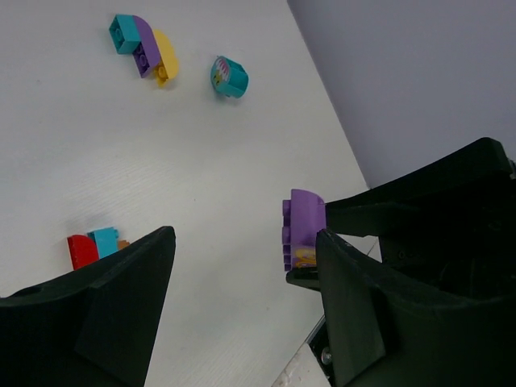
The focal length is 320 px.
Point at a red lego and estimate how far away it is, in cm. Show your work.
Position in the image: (83, 249)
Opposite edges: (70, 253), (96, 247)
Size in the image = √((96 - 70)² + (253 - 247)²) = 27 px
True size ≈ 2.5 cm
Depth = focal length × true size / size in the image = 320 × 2.5 / 27 = 29.6 cm
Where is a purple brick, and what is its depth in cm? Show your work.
Position in the image: (305, 209)
Opposite edges: (303, 190), (303, 266)
Size in the image = 266 - 190 = 76 px
True size ≈ 4.2 cm
Depth = focal length × true size / size in the image = 320 × 4.2 / 76 = 17.7 cm
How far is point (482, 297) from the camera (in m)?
0.14
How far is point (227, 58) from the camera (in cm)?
44.3
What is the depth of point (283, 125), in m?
0.55
